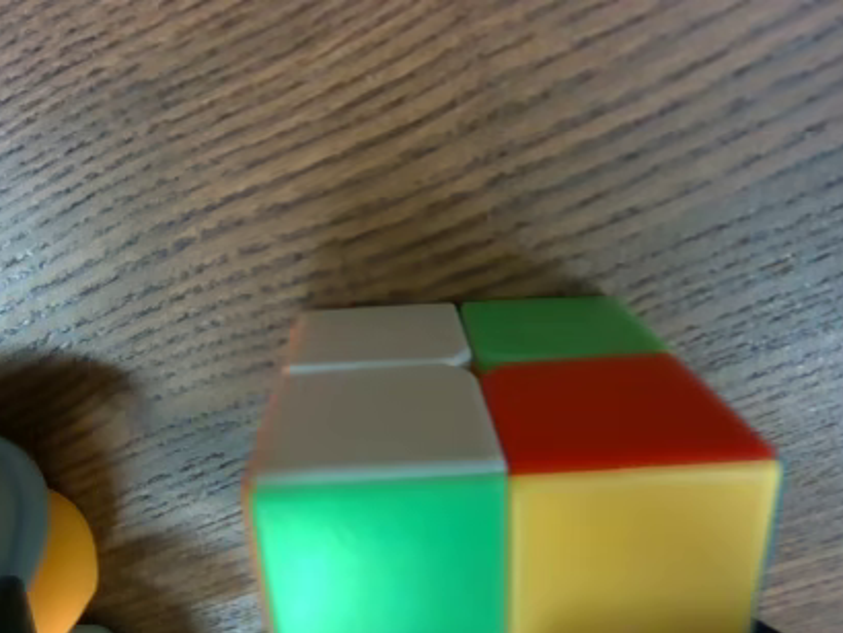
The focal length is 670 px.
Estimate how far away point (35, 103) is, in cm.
9.9
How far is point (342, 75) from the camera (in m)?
0.096
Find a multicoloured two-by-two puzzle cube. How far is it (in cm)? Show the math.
Pixel: (512, 510)
Endpoints: (249, 518), (772, 518)
Size in the image = 772 - 249 = 523 px
Real size: about 5.0 cm
Depth = focal length * real size / size in the image = 670 * 5.0 / 523 = 6.4 cm
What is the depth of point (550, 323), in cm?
9.6
